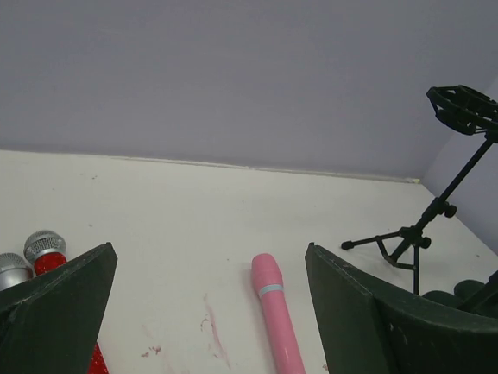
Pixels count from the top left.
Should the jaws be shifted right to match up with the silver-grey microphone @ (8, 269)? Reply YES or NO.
NO.
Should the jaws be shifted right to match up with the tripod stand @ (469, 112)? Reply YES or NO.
YES.
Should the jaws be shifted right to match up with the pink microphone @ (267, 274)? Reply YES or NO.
YES.
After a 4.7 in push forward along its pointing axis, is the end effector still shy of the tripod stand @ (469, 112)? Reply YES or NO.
YES.
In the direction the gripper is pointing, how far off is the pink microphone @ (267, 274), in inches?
6.5 in.
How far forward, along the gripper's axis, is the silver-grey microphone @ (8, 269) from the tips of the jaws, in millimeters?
121 mm.
